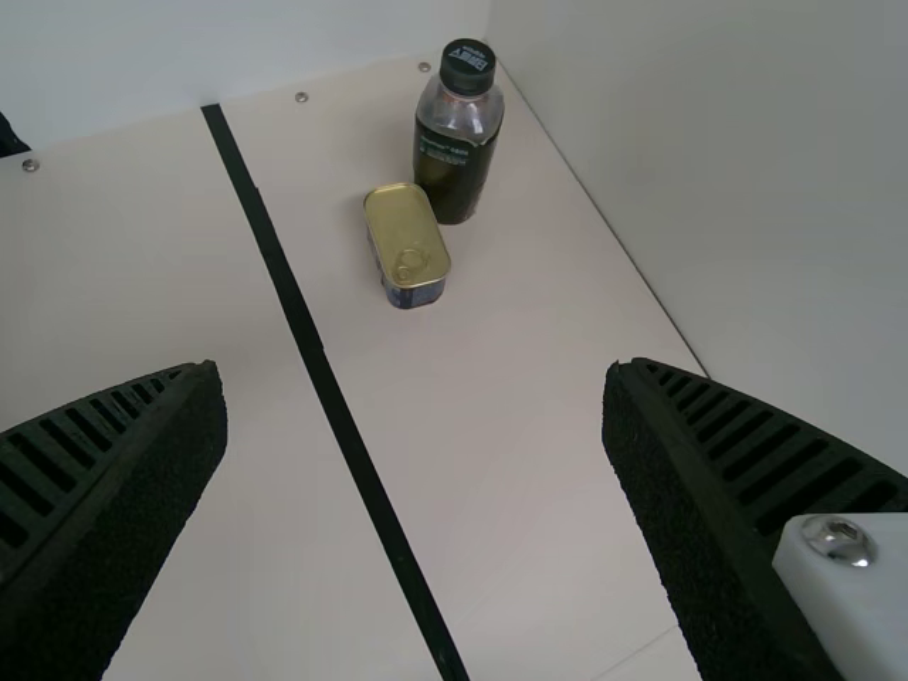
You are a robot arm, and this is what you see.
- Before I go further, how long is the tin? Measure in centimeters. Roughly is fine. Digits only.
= 11
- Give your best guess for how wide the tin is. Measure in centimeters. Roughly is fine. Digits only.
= 6
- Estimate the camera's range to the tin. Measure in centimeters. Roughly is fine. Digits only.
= 46
